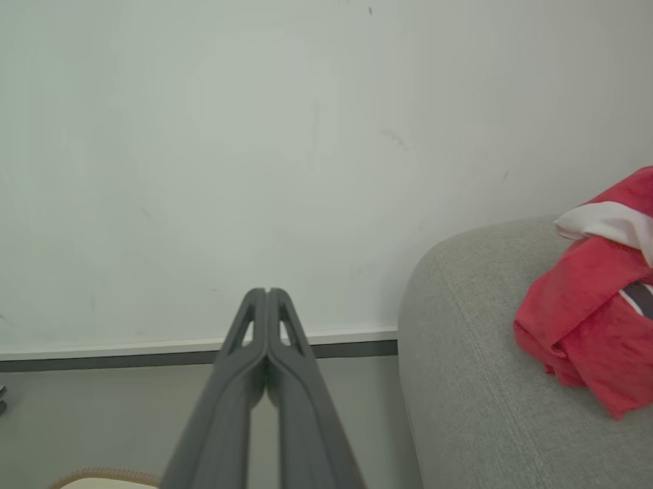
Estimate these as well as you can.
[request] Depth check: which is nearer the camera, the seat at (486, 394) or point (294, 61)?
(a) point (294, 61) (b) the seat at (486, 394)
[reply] b
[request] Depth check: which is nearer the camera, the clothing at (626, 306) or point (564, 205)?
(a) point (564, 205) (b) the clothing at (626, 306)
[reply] b
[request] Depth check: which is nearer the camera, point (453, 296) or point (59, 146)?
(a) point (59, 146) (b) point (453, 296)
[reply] b
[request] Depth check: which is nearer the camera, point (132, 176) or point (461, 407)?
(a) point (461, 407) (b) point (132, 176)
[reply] a
